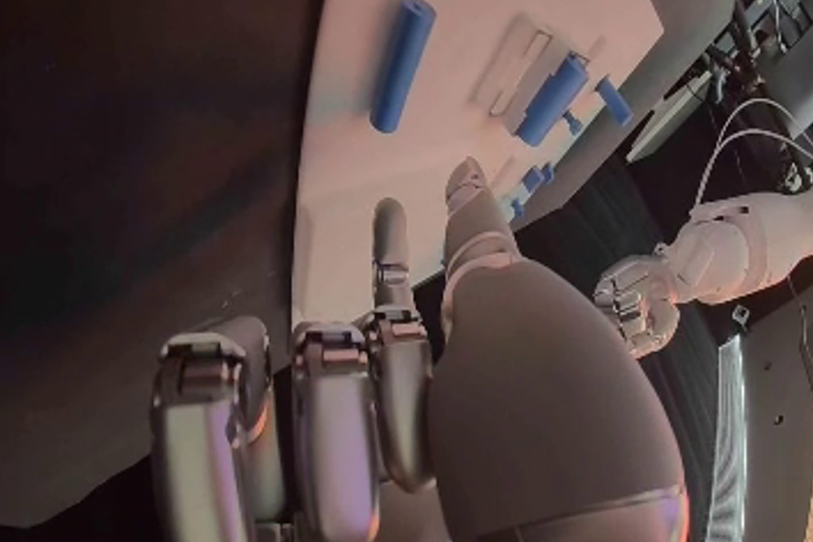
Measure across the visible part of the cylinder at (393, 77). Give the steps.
Real span ≈ 5.0 cm
Edges: (375, 130), (421, 0)
Span in pixels = √((421 - 375)² + (130 - 0)²) = 138 px
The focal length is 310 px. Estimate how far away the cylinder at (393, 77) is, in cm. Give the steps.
Depth = focal length · real span / span in pixels = 310 · 5.0 / 138 = 11.2 cm
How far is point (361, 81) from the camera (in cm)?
12.1
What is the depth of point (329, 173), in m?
0.153
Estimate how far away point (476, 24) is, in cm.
13.3
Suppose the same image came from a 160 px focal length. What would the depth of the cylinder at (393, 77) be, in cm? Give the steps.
Depth = focal length · real span / span in pixels = 160 · 5.0 / 138 = 5.8 cm
